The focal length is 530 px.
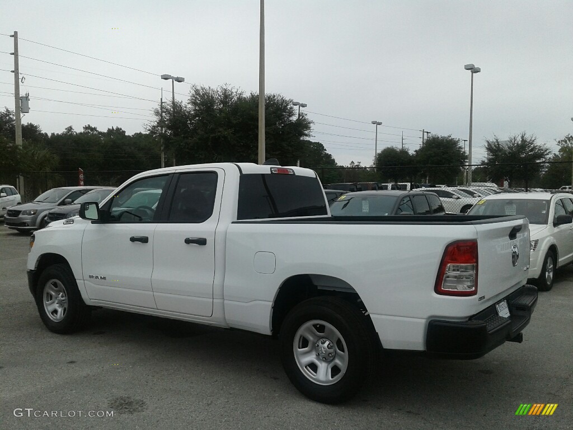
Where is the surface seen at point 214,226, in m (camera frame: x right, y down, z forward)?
(-0.64, 0.10, 4.73)

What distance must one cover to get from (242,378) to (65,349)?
2073 mm

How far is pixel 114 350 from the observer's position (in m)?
5.53

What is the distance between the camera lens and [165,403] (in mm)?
4137

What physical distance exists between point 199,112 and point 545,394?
27814 mm

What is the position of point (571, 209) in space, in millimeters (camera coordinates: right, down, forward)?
(5429, -101, 10164)

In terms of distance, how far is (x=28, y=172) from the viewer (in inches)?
1125

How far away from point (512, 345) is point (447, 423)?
7.36 ft

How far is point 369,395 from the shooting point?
171 inches

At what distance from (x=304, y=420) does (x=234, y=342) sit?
84.3 inches

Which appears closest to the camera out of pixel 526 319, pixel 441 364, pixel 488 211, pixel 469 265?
pixel 469 265

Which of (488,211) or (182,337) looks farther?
(488,211)

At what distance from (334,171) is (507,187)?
24.7 metres

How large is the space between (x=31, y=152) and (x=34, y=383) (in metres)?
28.9

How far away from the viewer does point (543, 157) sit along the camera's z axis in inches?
1426

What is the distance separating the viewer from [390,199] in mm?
11188

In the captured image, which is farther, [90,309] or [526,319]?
[90,309]

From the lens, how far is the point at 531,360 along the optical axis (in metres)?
5.21

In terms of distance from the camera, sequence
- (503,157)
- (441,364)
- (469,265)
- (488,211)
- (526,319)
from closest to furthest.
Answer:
(469,265) < (526,319) < (441,364) < (488,211) < (503,157)

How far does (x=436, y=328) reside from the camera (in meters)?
3.59

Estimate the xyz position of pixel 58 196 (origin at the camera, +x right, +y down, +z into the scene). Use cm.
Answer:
(-810, -67, 1892)

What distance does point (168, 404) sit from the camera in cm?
413

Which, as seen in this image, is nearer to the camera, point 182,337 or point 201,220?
point 201,220
